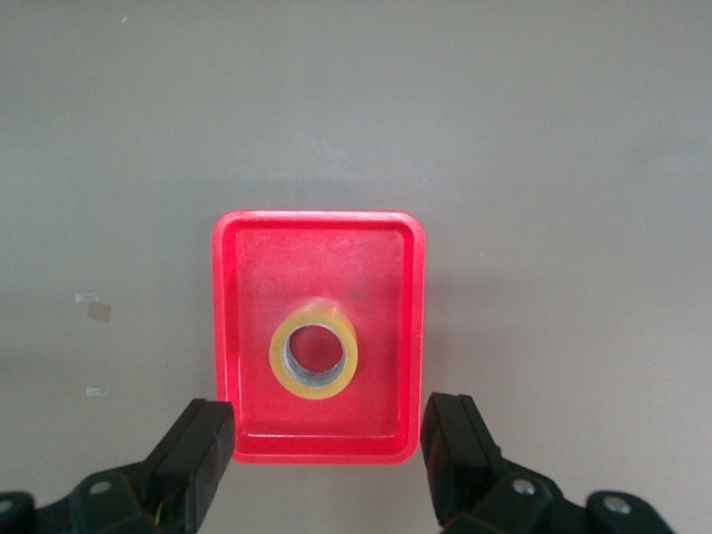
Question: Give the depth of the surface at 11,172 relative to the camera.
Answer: 55.1 centimetres.

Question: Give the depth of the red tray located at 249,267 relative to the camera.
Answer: 56.6 centimetres.

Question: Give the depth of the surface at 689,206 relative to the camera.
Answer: 55.6 centimetres.

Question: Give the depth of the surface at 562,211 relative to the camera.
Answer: 55.7 centimetres.

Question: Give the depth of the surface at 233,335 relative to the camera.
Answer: 56.6 centimetres.

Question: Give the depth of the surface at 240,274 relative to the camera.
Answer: 56.7 centimetres.

